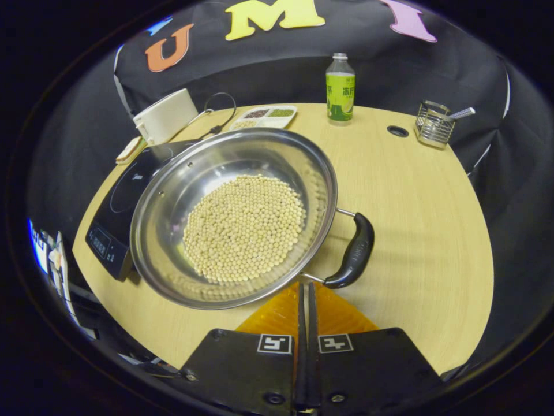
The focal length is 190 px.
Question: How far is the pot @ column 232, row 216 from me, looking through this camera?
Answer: 9.8 inches

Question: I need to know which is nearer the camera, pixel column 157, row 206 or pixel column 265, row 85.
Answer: Pixel column 157, row 206

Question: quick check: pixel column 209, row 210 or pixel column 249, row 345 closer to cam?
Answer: Pixel column 249, row 345

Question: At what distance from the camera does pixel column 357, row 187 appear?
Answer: 10.3 inches

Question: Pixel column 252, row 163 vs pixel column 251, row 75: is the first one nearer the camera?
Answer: Yep

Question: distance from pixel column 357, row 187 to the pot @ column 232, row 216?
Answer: 7.5 inches

